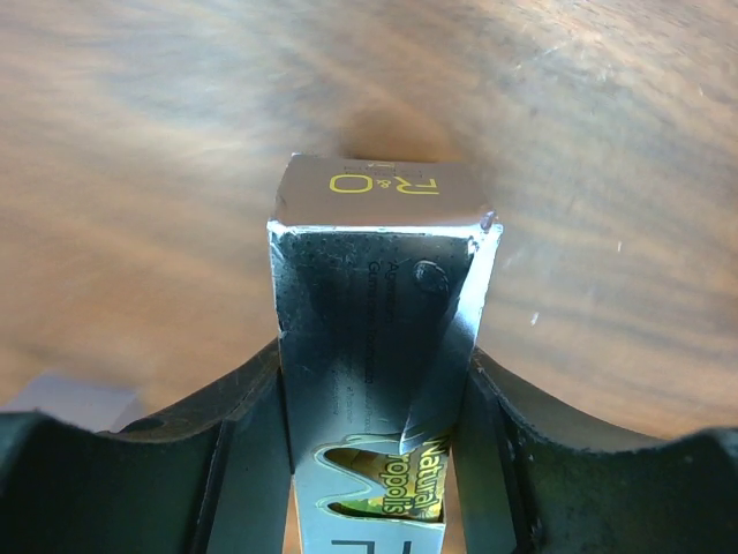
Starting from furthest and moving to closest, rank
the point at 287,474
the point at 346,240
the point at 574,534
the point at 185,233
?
the point at 185,233 > the point at 287,474 > the point at 346,240 > the point at 574,534

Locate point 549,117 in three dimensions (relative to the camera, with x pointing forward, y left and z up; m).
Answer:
(0.134, -0.051, 0.050)

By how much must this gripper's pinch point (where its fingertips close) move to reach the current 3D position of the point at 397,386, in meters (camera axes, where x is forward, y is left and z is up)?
(-0.044, -0.006, -0.006)

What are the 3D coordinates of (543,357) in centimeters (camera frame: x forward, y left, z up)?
(17.3, -6.3, -2.8)

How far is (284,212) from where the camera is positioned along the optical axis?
0.089m

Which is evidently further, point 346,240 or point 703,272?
point 703,272

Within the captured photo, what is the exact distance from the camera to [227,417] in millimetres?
78

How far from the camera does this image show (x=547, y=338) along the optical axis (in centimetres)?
16.9

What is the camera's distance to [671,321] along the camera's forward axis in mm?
162

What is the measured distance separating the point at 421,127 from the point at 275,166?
0.049 meters

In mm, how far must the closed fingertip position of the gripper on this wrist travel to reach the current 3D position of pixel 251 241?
55

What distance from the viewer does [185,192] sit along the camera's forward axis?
15.4 centimetres

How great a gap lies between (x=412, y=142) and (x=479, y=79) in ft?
0.086

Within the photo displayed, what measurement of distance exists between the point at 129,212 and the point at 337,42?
93mm

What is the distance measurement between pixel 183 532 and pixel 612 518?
0.054 m

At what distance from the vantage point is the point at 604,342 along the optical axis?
0.551ft

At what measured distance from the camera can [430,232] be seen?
8.6 centimetres

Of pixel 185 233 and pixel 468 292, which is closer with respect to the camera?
pixel 468 292

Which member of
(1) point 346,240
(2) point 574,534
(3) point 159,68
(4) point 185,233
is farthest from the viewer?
(4) point 185,233

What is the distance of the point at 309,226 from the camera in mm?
85

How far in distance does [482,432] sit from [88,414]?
19.8 cm

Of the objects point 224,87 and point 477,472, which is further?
point 224,87

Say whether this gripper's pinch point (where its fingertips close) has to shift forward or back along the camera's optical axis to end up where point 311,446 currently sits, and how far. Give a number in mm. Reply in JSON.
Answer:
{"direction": "back", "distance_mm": 33}

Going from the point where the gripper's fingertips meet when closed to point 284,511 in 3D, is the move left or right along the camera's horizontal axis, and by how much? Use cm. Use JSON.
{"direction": "left", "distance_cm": 2.2}

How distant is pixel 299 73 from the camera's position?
134 mm

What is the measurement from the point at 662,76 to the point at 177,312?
0.593 ft

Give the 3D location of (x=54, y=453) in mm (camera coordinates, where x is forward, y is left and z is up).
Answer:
(39, 28, -15)
